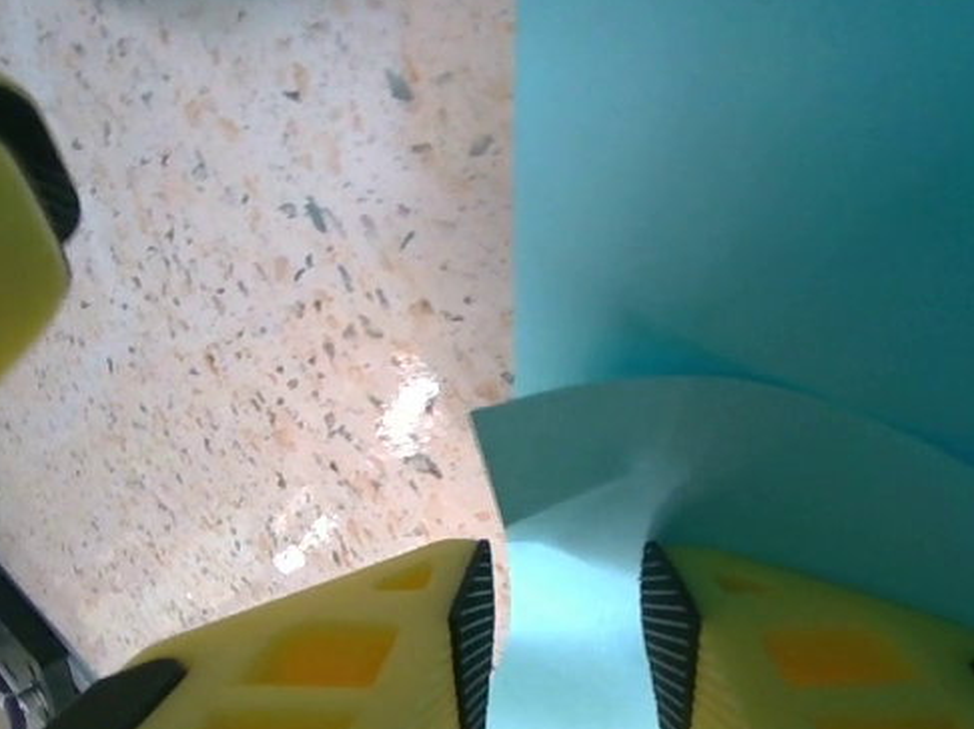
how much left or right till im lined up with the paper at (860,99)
Right by 2.1 cm.

